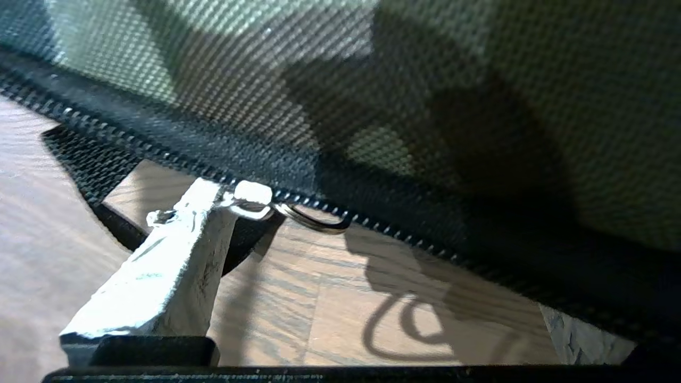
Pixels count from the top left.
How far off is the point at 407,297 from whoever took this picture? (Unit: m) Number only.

0.224

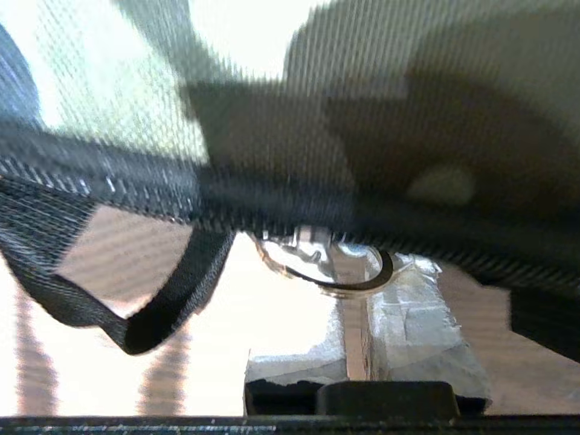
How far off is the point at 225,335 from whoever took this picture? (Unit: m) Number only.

0.248

